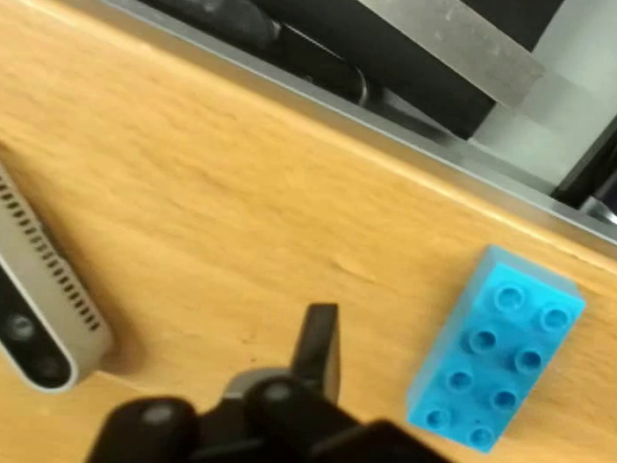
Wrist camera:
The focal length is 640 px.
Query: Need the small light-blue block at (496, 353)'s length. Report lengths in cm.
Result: 7.3 centimeters, roughly.
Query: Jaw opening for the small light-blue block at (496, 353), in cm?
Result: My estimate is 3.8 centimeters.
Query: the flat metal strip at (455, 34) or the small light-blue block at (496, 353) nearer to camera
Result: The closer one is the small light-blue block.
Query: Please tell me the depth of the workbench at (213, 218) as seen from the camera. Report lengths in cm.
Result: That's 22.7 centimeters.
